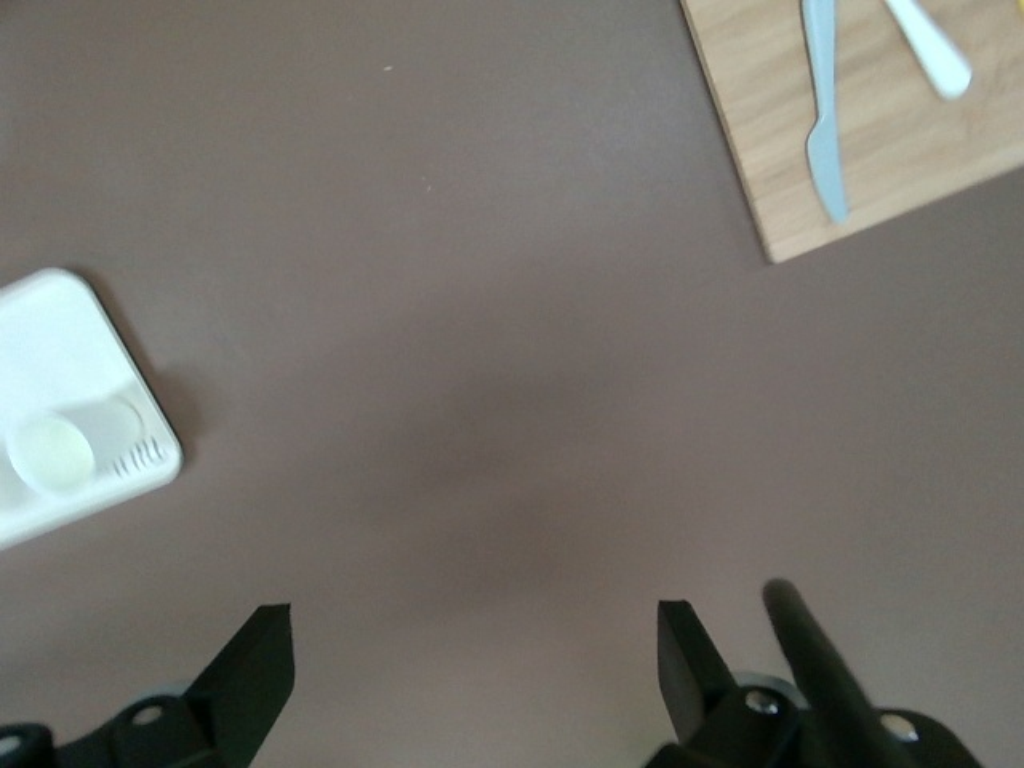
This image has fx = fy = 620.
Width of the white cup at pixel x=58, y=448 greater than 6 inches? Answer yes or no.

no

